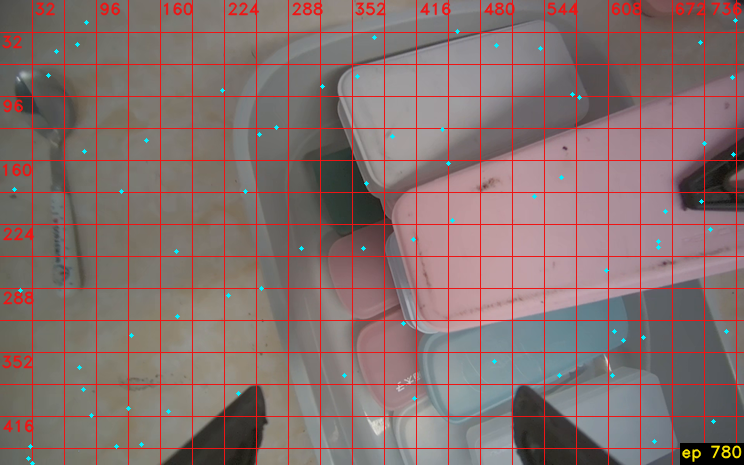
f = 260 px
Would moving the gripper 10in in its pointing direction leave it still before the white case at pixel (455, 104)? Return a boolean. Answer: false
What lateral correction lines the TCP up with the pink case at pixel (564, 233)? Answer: right: 4.1in
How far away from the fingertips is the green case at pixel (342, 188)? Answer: 6.9in
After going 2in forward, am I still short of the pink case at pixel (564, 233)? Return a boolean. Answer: true
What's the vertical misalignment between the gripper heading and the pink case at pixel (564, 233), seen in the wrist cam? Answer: up: 1.0in
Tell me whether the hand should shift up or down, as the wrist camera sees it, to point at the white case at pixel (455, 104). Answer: up
